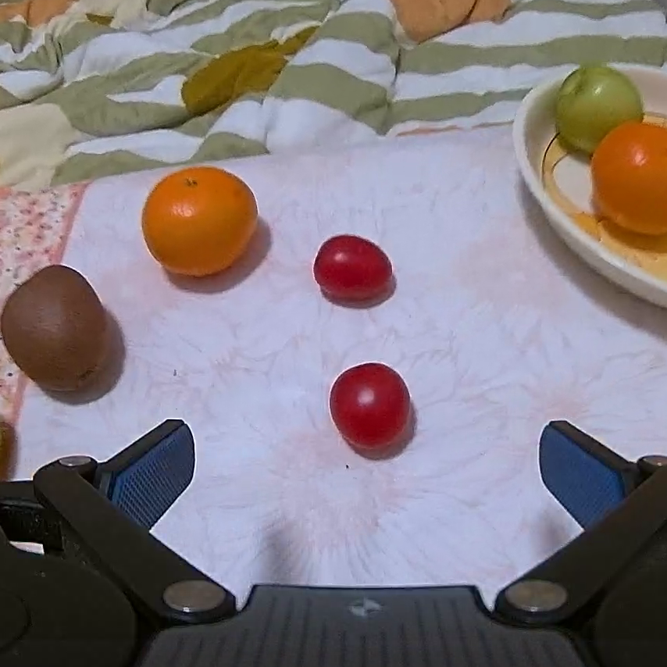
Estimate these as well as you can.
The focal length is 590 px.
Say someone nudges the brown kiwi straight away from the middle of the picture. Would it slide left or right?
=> left
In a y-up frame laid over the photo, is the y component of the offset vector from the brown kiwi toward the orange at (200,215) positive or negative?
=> positive
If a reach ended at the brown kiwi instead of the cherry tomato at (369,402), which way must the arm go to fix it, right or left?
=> right
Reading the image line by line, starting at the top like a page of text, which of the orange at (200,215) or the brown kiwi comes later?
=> the brown kiwi
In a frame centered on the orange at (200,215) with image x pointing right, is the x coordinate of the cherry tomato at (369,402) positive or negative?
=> positive
